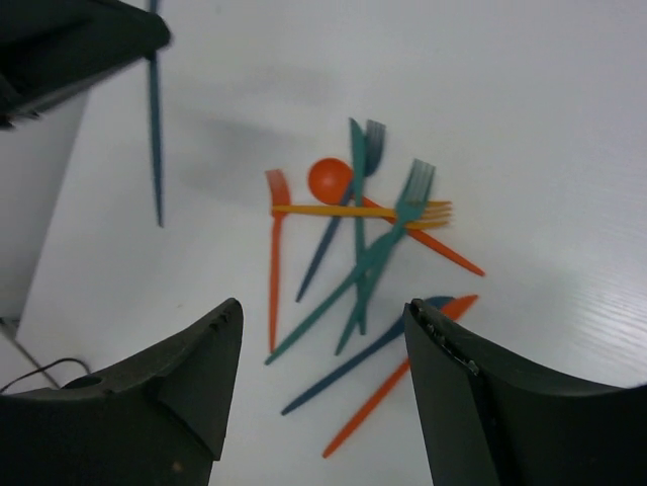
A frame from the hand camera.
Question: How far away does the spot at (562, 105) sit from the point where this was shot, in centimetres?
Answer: Around 28.5 cm.

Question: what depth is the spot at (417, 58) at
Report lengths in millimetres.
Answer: It's about 346 mm away.

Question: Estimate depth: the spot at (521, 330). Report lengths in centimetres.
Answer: Depth: 27.9 cm.

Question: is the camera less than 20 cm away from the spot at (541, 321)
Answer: no

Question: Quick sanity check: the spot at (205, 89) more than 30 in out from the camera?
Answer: no

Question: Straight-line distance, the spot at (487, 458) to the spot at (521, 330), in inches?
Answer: It's about 9.1 in.

